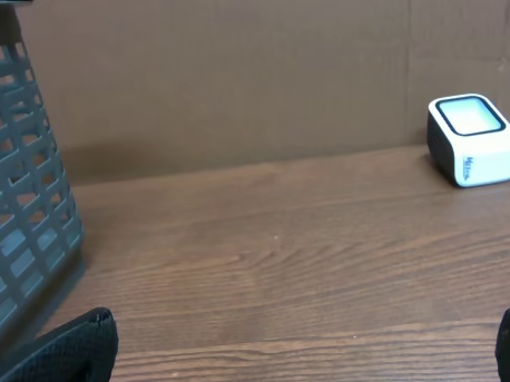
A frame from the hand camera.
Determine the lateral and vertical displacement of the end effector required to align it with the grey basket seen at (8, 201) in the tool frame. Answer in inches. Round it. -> 10 in to the left, 2 in down.
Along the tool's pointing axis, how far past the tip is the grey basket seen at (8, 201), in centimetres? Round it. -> Around 19 cm.
